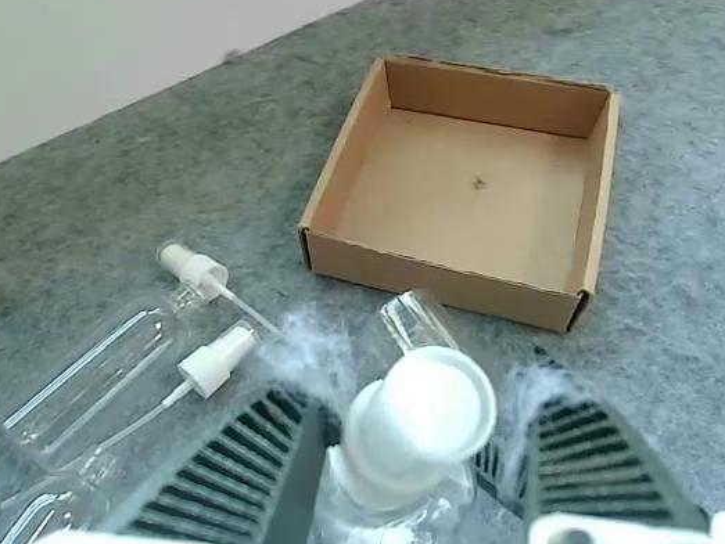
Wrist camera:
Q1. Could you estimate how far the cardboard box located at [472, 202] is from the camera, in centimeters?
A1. 38.9

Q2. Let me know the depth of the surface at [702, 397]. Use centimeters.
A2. 31.0

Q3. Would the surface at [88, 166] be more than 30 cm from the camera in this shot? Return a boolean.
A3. True

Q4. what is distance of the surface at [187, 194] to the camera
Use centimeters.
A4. 41.2

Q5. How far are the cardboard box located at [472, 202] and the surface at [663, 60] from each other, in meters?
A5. 0.198

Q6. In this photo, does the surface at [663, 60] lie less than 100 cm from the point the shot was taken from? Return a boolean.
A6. True

